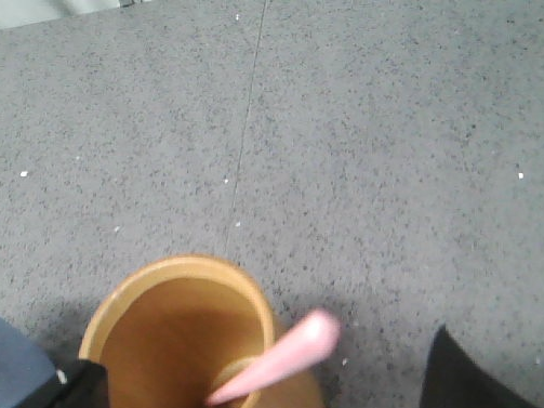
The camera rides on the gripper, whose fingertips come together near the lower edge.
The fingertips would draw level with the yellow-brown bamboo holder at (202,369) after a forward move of 15.9 cm.
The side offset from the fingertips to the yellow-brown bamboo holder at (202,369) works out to 3.2 cm left.
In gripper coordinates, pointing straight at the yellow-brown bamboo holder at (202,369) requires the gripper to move down.
